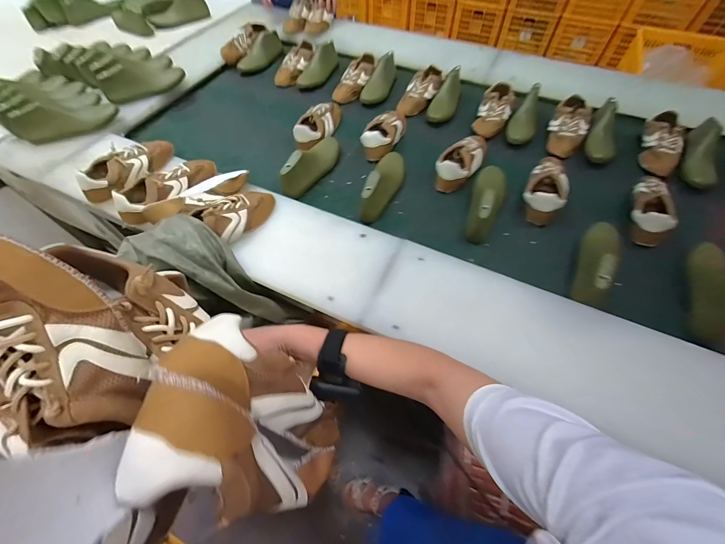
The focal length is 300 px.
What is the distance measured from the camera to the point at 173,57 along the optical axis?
1230 millimetres

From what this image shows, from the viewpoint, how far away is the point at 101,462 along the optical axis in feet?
0.76

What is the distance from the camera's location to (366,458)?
3.783ft

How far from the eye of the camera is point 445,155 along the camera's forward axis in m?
0.88

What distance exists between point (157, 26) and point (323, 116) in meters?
1.07

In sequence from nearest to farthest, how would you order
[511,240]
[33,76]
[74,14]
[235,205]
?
[235,205] → [511,240] → [33,76] → [74,14]

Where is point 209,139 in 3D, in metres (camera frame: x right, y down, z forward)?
(-0.537, -0.463, 1.068)

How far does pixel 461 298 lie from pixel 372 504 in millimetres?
805

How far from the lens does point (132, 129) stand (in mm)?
1054

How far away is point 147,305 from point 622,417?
2.894 ft

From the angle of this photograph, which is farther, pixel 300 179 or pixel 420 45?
pixel 420 45

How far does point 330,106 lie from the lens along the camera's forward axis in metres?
1.02

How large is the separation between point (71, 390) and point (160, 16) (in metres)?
1.79

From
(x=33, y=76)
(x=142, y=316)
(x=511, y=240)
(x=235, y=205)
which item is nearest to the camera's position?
(x=142, y=316)

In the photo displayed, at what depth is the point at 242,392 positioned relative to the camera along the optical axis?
0.936 feet

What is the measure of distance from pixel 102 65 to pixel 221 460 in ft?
4.48

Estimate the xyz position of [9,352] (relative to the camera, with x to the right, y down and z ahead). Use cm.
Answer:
(-30.8, 7.0, 26.6)

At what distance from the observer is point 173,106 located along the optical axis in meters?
1.19

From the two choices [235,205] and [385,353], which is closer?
[385,353]

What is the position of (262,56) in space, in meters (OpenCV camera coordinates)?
(-0.412, -0.892, 1.260)

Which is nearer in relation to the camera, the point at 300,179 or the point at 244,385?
the point at 244,385

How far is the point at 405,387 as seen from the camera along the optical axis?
14.30 inches

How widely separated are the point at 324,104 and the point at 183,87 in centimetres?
61.1
